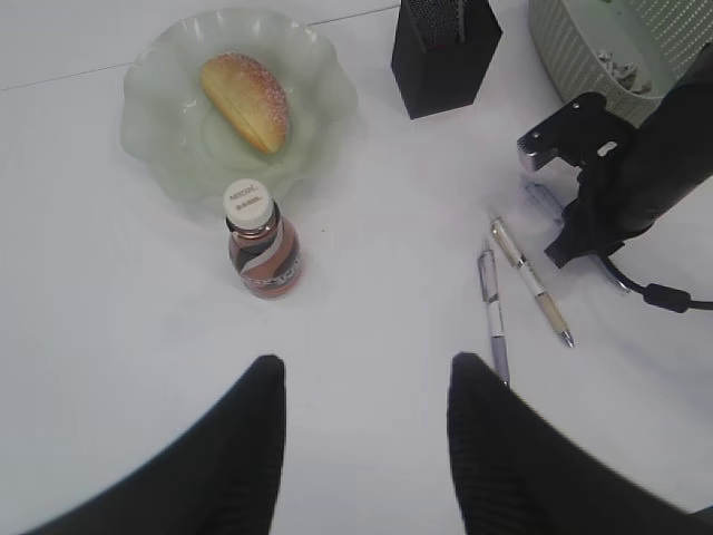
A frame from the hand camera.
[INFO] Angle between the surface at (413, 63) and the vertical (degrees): 2
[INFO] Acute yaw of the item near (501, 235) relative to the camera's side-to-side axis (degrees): 63
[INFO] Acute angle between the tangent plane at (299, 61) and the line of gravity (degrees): 36
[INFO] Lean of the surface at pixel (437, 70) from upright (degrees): 2
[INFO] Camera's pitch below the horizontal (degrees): 73
